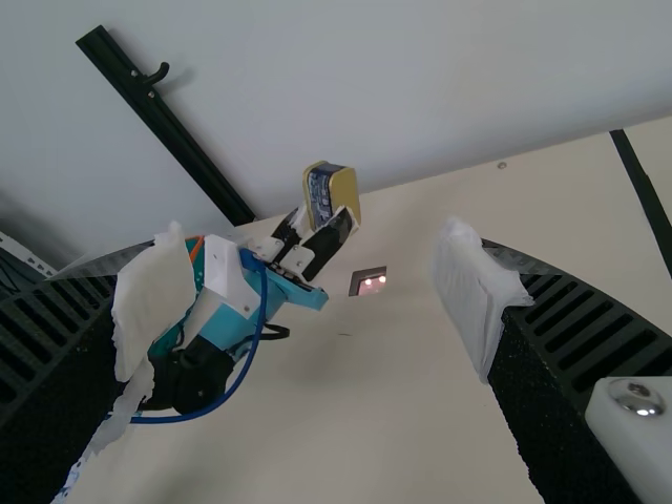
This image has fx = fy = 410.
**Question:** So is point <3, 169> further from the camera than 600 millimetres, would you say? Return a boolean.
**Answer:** True

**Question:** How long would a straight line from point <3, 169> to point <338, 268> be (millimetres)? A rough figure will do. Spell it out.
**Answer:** Nine hundred fifty-nine millimetres

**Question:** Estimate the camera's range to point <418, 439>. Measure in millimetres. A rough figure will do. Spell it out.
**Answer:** Four hundred sixty-eight millimetres

